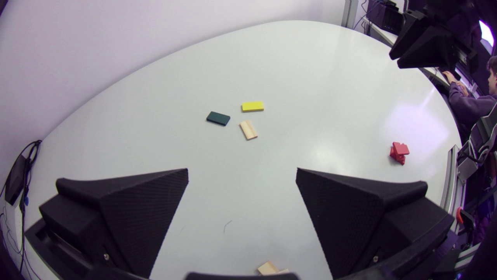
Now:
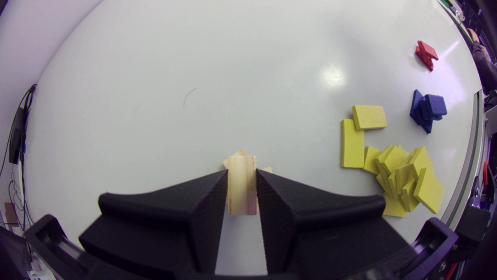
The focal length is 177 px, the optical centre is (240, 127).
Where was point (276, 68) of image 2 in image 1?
[287, 204]
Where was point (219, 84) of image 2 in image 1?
[249, 218]
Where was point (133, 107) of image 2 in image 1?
[179, 228]
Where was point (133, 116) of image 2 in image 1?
[180, 235]
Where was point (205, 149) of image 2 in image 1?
[243, 261]
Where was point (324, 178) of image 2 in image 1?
[319, 267]
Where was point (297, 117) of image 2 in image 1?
[301, 236]
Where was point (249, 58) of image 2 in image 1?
[268, 197]
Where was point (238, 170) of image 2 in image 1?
[266, 271]
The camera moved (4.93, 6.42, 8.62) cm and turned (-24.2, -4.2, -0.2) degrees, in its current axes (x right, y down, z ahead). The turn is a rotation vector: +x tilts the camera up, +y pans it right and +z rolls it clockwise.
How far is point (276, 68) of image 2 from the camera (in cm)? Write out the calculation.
Same point in image 1: (287, 204)
Lens distortion: too large to triangulate
Depth by eye ≈ 16.1 cm
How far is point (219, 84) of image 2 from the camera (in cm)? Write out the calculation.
Same point in image 1: (249, 218)
Lens distortion: too large to triangulate
Depth by eye ≈ 16.3 cm
